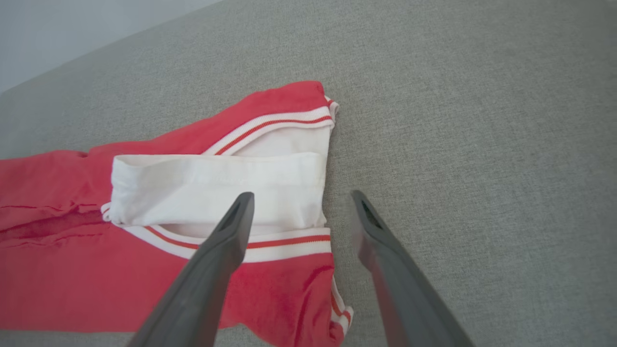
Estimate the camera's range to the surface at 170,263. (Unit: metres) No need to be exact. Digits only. 0.16
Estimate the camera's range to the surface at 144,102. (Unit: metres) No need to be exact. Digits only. 0.24
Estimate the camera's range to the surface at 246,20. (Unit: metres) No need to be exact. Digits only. 0.26
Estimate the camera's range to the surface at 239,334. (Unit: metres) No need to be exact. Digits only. 0.15
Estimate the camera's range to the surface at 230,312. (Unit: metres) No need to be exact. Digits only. 0.14
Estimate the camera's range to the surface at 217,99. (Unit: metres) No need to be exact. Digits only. 0.22
